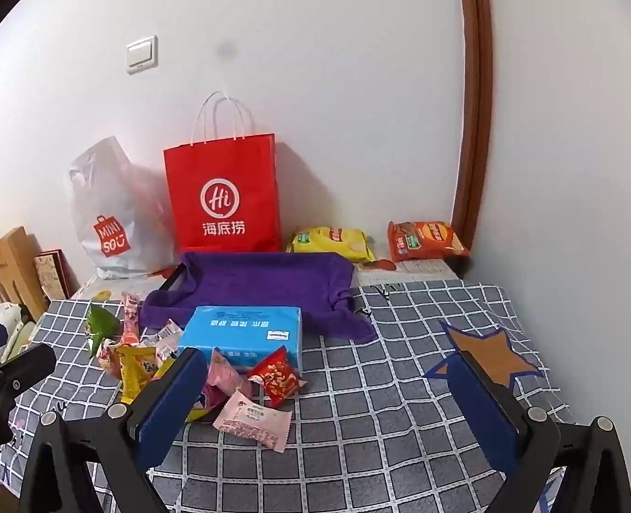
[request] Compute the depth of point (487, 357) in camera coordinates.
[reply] Roughly 33.8 centimetres
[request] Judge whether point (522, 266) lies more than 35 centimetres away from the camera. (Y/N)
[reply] Y
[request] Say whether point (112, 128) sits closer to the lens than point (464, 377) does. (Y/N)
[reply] N
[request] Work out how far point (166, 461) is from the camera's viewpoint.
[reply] Roughly 21.5 centimetres
